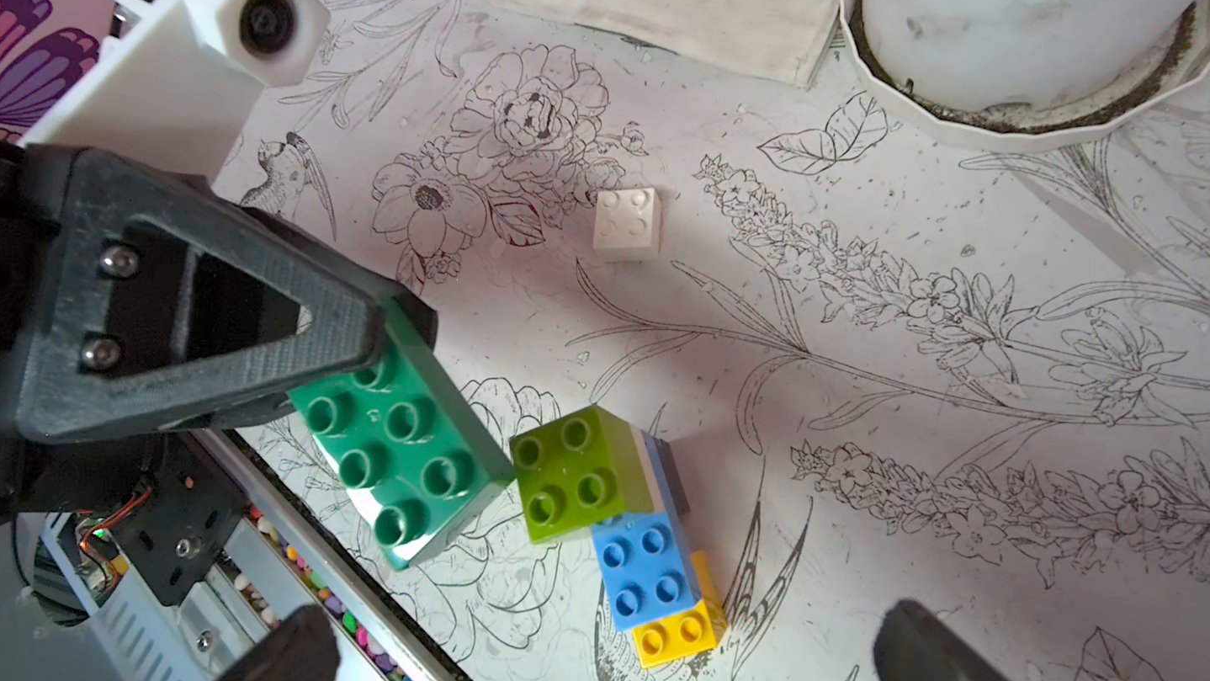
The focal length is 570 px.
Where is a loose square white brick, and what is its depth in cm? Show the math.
Pixel: (628, 222)
Edges: (626, 262), (629, 189)
Size in the image = √((629 − 626)² + (262 − 189)²) = 73 px
Real size ≈ 3.7 cm
Distance = focal length × real size ÷ size in the image = 570 × 3.7 ÷ 73 = 28.9 cm
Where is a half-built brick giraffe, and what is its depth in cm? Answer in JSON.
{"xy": [571, 476], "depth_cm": 17.3}
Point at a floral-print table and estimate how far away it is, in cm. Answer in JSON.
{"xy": [946, 432], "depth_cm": 24.8}
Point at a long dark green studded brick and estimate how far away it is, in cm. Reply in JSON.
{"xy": [404, 466], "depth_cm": 13.7}
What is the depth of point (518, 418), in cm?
31.0
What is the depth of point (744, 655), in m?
0.247
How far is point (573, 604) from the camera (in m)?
0.274
